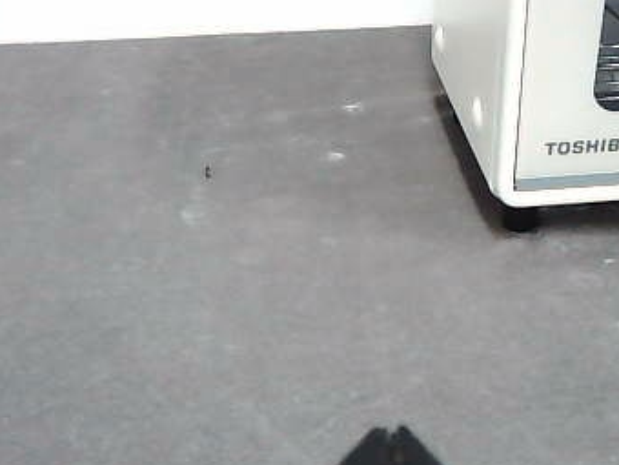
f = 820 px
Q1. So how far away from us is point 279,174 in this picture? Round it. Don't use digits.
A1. forty-nine centimetres

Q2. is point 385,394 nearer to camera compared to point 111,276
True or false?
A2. true

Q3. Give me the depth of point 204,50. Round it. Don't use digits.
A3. sixty-nine centimetres

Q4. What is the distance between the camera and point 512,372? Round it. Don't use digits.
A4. thirty-two centimetres

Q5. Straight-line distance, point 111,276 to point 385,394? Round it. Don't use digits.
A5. sixteen centimetres

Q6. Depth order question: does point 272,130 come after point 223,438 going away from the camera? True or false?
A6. true

